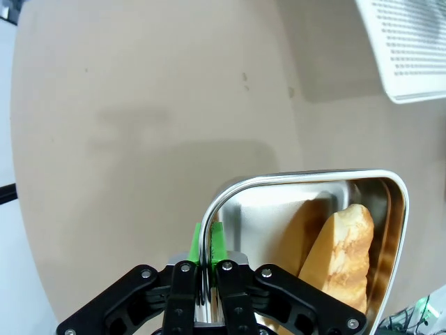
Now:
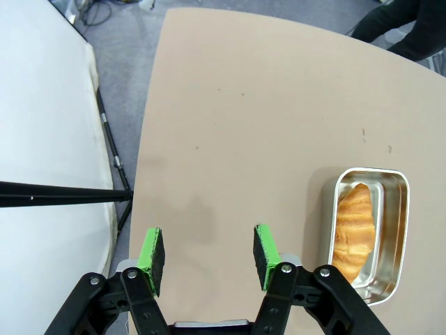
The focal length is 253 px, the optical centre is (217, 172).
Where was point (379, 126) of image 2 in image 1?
[271, 65]
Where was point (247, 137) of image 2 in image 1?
[95, 116]
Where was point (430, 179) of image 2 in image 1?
[365, 124]
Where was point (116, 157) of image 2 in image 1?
hidden
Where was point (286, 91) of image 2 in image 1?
[133, 51]
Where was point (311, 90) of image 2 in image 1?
[165, 40]
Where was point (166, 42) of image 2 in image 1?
[19, 38]
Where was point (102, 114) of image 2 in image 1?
hidden
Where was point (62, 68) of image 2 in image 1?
out of view
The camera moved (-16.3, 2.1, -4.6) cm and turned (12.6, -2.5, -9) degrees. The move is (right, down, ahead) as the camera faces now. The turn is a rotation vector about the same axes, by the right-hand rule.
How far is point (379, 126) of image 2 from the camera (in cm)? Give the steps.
Match in image 1: (271, 65)
Lens distortion: too large to triangulate
Depth by eye ≈ 33.6 cm
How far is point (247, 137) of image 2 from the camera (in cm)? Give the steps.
Match in image 1: (95, 116)
Lens distortion: too large to triangulate
Depth by eye ≈ 33.0 cm
